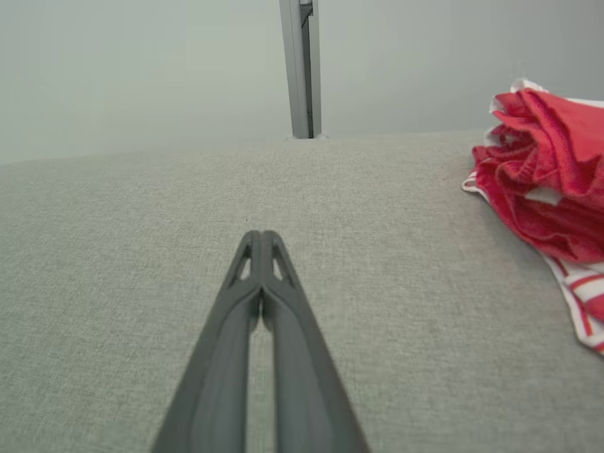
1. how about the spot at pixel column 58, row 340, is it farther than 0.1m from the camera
Yes
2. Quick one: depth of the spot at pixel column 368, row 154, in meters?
About 0.335m from the camera.
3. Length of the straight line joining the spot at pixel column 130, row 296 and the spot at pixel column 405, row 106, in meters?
~0.609m
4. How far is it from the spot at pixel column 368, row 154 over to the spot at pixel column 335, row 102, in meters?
About 0.352m.
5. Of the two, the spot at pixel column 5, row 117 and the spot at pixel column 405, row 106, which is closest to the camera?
The spot at pixel column 405, row 106 is in front.
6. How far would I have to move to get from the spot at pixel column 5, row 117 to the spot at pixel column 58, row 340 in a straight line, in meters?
Approximately 0.941m.
